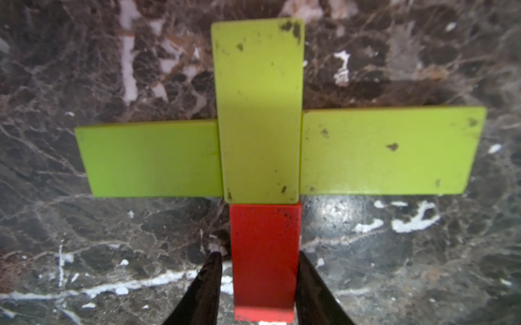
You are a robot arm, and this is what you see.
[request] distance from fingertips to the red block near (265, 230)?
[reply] Approx. 3.1 cm
